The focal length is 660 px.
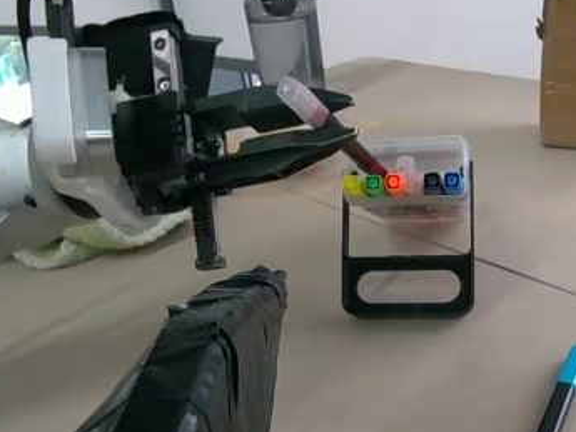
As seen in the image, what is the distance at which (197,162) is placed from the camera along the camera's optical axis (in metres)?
0.313

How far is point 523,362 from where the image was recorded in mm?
332

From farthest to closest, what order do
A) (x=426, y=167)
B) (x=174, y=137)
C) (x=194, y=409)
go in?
(x=426, y=167) > (x=174, y=137) > (x=194, y=409)

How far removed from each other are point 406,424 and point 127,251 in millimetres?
297

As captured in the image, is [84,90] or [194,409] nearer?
[194,409]

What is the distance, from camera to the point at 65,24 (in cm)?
30.6

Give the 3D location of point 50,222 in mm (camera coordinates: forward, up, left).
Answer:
(337, -4, 114)

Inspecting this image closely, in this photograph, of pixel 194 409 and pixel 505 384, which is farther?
pixel 505 384

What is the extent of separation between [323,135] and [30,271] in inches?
12.24

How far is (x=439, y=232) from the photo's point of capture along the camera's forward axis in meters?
0.450

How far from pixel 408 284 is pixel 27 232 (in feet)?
0.718

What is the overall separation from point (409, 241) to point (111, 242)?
229mm

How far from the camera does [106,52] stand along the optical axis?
311mm

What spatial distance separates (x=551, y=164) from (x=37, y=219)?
1.392 ft

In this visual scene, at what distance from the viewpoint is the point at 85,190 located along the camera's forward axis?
31.6 cm

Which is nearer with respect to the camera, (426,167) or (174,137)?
(174,137)

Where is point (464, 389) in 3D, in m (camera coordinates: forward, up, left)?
(0.323, -0.088, -0.090)

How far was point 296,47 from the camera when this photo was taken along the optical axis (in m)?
0.739

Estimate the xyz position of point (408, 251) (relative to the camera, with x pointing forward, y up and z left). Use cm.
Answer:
(44.0, -2.4, -8.2)

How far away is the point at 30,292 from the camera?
495 mm

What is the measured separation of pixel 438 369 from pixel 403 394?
0.027 metres

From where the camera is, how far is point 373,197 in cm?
38.7

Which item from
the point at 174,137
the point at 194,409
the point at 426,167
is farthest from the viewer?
the point at 426,167
